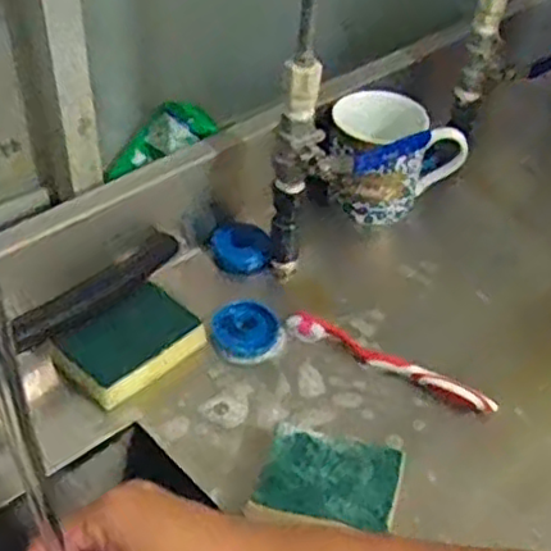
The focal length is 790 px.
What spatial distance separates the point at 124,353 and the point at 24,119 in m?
0.22

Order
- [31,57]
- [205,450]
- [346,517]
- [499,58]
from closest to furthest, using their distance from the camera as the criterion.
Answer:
[346,517] < [205,450] < [31,57] < [499,58]

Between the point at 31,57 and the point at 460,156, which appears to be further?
the point at 460,156

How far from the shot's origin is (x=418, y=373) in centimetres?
63.5

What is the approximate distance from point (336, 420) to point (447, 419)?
0.09m

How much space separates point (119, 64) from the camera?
69.9 centimetres

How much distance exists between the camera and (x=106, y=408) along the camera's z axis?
1.969 ft

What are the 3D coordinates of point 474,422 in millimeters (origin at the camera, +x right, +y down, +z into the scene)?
(158, 116, 616)

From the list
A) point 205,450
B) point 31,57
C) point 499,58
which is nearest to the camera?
point 205,450

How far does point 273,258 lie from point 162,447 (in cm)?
20.4

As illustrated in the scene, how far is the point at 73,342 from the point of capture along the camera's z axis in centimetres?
64.1

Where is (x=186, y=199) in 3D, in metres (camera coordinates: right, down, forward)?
(-0.078, -0.067, 0.706)

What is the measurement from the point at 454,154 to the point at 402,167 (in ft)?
0.19

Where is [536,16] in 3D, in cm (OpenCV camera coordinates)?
(30.9, -30.7, 93.9)

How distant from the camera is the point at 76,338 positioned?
25.27 inches

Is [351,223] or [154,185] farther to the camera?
[351,223]

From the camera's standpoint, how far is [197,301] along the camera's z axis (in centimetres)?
74.4

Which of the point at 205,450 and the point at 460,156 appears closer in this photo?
the point at 205,450

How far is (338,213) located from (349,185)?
0.096 ft

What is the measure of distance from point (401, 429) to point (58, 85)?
0.39m

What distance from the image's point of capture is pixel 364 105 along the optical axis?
73.7 cm

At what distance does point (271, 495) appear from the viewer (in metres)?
0.54

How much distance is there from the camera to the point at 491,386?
64.1cm
